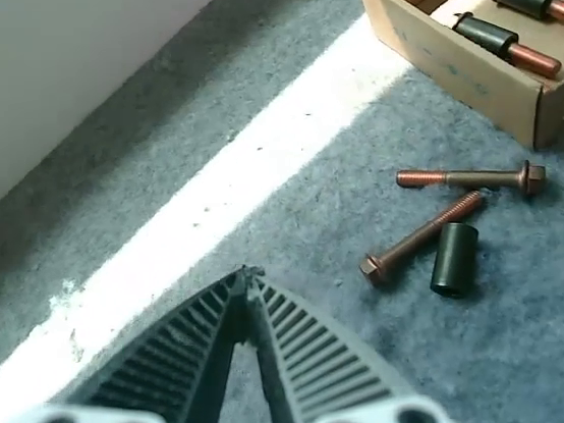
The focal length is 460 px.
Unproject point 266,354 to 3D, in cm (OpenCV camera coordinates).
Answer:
(-0.4, 3.2, 10.5)

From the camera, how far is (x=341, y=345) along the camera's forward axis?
0.097m

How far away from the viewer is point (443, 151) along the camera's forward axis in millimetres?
275

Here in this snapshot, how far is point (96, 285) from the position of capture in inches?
13.43

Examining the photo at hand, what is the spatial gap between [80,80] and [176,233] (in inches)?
8.40

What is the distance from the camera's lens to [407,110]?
300 millimetres

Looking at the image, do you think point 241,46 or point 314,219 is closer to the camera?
point 314,219

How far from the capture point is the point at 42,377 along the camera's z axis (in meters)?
0.321

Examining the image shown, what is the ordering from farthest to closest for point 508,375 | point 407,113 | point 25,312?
point 25,312
point 407,113
point 508,375

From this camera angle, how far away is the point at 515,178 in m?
0.239

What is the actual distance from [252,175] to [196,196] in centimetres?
4.8

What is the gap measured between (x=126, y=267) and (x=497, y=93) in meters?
0.267

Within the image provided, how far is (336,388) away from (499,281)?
0.173 m

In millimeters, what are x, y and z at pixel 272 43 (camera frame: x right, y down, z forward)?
(-8, -145, 394)

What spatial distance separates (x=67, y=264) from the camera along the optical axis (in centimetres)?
36.6

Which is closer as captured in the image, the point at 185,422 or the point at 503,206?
the point at 185,422

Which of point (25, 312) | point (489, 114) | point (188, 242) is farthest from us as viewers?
point (25, 312)

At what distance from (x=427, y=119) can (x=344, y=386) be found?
0.779 ft

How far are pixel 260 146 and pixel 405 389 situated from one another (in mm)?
273

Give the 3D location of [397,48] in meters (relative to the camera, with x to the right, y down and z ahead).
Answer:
(0.080, -0.113, 0.321)

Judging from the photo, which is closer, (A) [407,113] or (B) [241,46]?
(A) [407,113]

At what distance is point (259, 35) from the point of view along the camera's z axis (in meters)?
0.407

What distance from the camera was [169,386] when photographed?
0.086 metres
